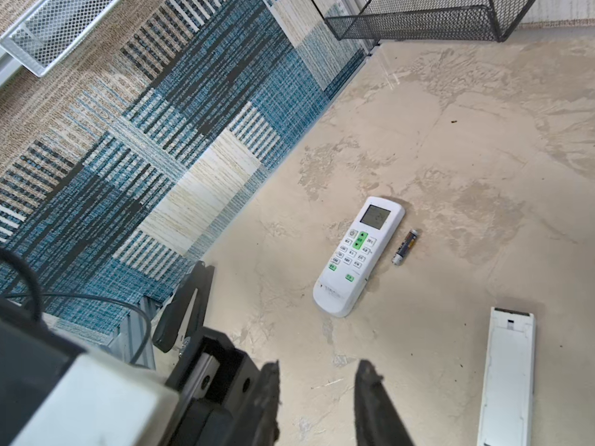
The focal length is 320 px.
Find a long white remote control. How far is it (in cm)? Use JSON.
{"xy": [342, 281], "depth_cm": 37.2}
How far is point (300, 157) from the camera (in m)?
0.610
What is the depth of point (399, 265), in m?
0.361
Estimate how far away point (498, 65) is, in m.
0.437
